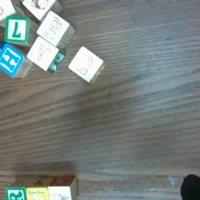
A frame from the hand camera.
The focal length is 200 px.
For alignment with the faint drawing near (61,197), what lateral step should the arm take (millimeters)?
left 32
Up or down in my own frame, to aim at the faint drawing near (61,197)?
down
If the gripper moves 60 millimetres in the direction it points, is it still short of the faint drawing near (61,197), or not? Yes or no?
Yes
